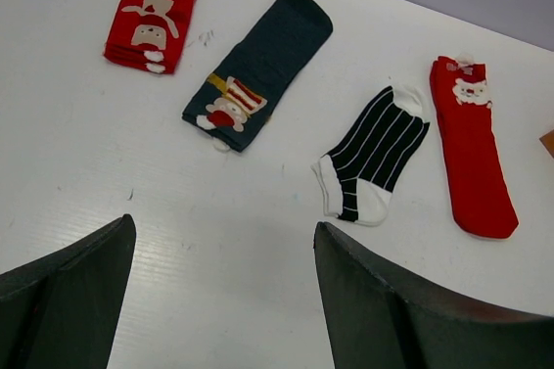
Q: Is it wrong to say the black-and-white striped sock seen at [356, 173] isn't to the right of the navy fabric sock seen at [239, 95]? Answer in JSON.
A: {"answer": "yes"}
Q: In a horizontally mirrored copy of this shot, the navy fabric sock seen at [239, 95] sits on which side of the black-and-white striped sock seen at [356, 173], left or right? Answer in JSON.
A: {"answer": "right"}
